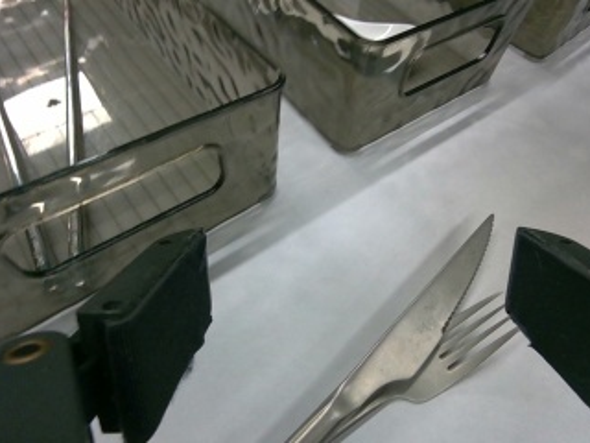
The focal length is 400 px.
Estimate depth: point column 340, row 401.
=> around 16.6 cm
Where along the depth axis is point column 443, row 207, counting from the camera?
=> around 22.6 cm
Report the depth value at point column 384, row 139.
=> around 25.2 cm
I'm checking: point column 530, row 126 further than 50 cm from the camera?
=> no
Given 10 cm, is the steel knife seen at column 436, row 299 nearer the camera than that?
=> no
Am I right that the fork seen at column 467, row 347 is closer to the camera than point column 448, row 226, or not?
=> yes
